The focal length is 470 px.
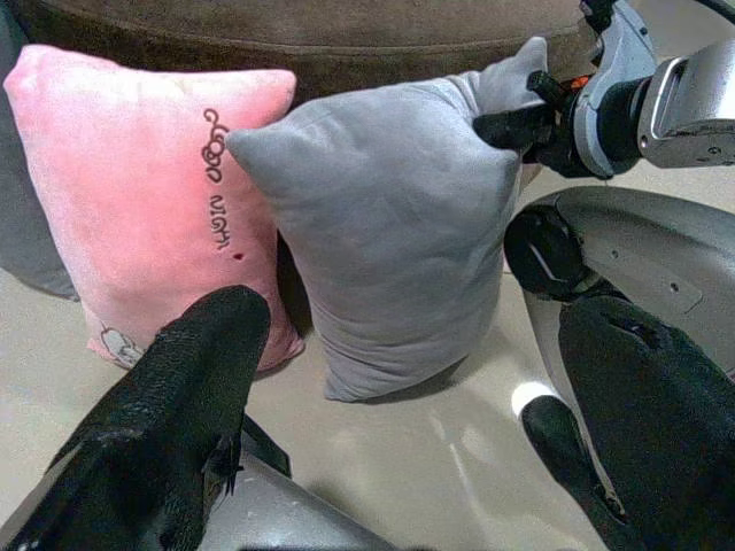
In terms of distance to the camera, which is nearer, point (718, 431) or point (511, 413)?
point (718, 431)

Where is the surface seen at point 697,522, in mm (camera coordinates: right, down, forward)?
(47, 36, 68)

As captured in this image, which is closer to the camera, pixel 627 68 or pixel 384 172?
pixel 627 68

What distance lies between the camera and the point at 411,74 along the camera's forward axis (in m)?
0.43

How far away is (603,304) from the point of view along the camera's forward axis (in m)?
0.09

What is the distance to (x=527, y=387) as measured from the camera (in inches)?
26.80

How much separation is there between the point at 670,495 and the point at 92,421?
0.08 metres

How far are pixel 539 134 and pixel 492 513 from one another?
0.47 metres

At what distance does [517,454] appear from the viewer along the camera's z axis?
63.0cm

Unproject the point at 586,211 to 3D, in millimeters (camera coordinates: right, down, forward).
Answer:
(177, -53, 386)

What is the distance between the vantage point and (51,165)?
0.41 metres

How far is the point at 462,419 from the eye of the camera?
64.2 cm

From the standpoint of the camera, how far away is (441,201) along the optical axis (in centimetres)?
37.5

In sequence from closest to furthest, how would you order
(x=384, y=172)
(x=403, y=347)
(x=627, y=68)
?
(x=627, y=68), (x=384, y=172), (x=403, y=347)

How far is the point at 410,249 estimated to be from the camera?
1.335ft

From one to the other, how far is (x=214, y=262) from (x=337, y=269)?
0.400 feet

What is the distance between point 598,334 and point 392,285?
35.2 centimetres

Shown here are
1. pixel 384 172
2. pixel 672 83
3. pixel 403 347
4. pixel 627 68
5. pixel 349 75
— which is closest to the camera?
pixel 672 83

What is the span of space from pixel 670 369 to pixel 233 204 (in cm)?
39.5

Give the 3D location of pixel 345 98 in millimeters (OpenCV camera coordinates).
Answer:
(-20, -133, 350)

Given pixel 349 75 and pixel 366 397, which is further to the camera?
pixel 366 397

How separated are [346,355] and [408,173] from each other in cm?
27.1

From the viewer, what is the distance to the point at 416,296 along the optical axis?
0.46 meters
